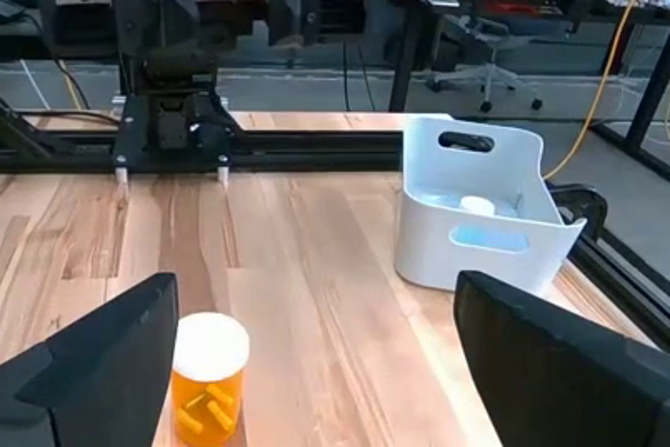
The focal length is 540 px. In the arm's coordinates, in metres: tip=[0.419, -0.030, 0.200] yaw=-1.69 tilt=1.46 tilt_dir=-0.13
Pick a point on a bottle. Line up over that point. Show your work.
Bottle: at (209, 376)
Where the gripper would land: below the picture
Error right in the picture ≈ -0.034 m
Error up in the picture ≈ 0.119 m
Picture right, in the arm's axes = (cos(yaw), sin(yaw)) = (cos(-1.69), sin(-1.69)) = (-0.119, -0.993)
Picture up, in the arm's axes = (-sin(yaw), cos(yaw)) = (0.993, -0.119)
Move = error right × picture right + error up × picture up = -0.034 × (-0.119, -0.993) + 0.119 × (0.993, -0.119) = (0.122, 0.020) m
Target = tip + move = (0.419, -0.030) + (0.122, 0.020) = (0.541, -0.010) m
Distance to move = √(0.122² + 0.020²) = 0.124 m
Already lined up (within 0.02 m)? 0.124 ≥ 0.02, so no
